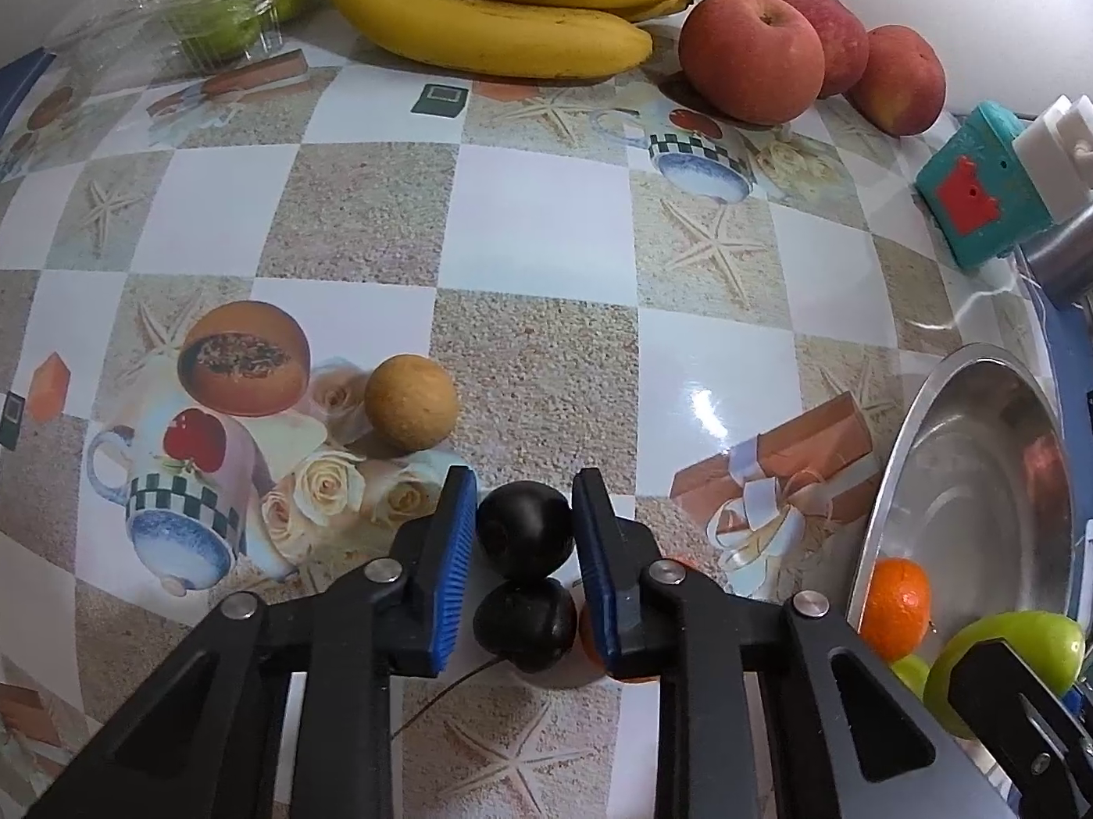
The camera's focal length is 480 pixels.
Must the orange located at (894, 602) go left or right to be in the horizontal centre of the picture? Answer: left
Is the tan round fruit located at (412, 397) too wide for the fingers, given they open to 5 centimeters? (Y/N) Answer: N
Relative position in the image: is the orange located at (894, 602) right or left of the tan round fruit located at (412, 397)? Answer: right
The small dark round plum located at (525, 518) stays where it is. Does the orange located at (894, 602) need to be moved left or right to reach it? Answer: left
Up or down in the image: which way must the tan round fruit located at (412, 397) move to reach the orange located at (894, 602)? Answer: down
